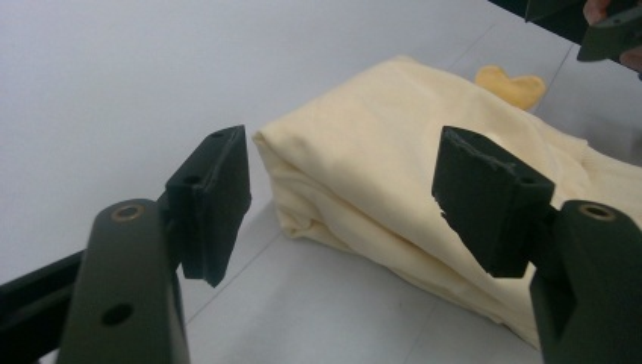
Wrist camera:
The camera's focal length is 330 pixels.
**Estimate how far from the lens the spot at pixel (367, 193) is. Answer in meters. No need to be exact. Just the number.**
0.15

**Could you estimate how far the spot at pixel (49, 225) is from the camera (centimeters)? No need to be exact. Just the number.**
17

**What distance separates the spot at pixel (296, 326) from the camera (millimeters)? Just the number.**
163

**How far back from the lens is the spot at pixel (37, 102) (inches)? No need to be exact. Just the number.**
8

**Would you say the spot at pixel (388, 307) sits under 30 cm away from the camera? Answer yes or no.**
Yes.

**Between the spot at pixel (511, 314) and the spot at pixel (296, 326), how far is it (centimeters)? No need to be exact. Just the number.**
11

